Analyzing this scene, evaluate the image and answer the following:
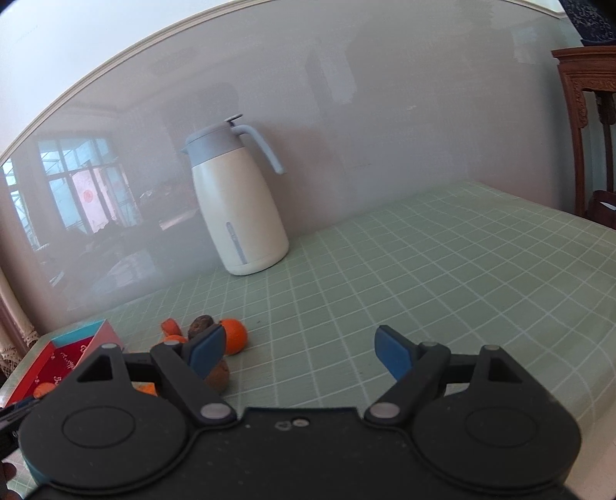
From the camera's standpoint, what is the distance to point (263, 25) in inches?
16.92

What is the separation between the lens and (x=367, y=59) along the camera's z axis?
18.75 inches

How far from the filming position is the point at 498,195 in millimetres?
454

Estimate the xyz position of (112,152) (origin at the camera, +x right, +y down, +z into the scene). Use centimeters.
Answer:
(-41.1, -23.9, 48.5)

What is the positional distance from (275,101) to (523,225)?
1.598 feet

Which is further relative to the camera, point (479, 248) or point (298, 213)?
point (298, 213)

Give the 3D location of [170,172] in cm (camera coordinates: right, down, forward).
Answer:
(-27.1, -18.5, 52.1)

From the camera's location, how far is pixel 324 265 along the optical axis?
0.43 meters

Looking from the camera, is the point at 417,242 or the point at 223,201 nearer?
the point at 417,242

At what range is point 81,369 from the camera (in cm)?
6.5

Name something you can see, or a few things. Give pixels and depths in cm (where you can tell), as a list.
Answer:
- kiwi (218, 377)
- green checked cloth (424, 277): 31.6 cm

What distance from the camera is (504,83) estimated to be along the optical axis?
1.657 feet

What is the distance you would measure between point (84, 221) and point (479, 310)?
2.477 ft

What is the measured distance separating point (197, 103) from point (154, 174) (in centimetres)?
16.9

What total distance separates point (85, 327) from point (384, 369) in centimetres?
45.1

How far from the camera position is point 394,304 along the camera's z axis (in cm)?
29.4

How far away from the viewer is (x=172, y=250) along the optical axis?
0.58 metres

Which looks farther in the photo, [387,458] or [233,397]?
[233,397]
